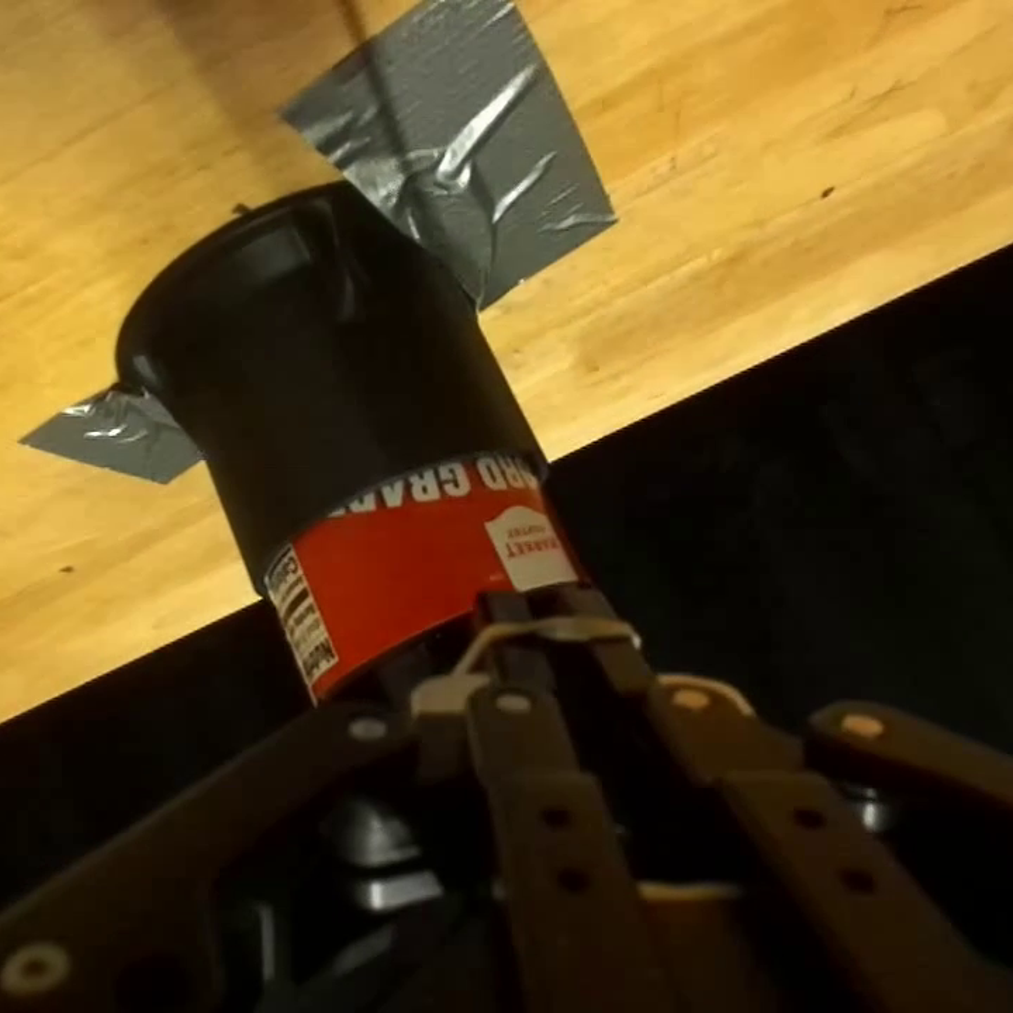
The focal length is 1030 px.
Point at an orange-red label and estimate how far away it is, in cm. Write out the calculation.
Pixel: (425, 562)
Edges: (282, 622), (545, 501)
Apparent size = √((545 − 282)² + (622 − 501)²) = 289 px
True size ≈ 6.9 cm
Distance from the camera = focal length × true size / apparent size = 1030 × 6.9 / 289 = 24.6 cm
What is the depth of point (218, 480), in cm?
26.3
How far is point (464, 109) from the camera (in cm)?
23.0
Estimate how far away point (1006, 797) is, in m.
0.107
